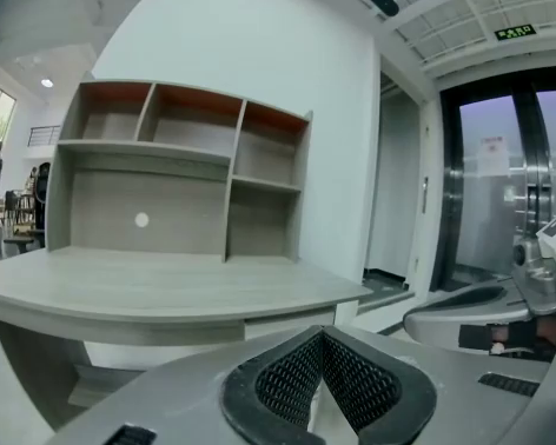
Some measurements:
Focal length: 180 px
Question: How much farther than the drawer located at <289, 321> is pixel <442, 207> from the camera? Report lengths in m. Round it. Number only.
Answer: 0.97

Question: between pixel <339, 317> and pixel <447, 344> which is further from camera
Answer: pixel <339, 317>

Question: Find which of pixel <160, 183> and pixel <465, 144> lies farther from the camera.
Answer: pixel <465, 144>

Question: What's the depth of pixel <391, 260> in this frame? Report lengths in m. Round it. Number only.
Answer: 1.69

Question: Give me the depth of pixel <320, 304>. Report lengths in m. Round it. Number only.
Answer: 0.31

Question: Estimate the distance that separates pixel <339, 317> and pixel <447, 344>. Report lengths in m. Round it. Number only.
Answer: 0.99

